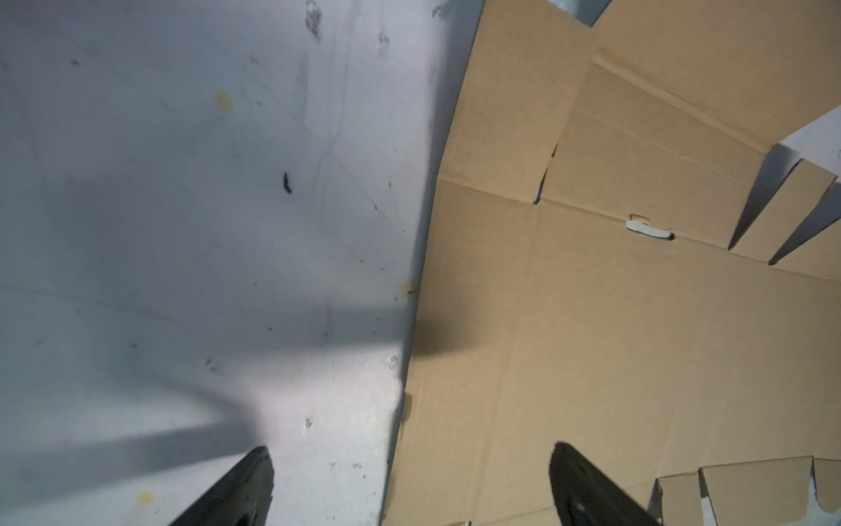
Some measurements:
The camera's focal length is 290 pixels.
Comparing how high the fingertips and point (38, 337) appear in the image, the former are lower.
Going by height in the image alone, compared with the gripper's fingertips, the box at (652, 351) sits higher.
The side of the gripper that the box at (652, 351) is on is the right.
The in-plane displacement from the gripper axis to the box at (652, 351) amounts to 5.7 inches right and 0.8 inches down.
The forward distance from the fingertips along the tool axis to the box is 2.9 inches.
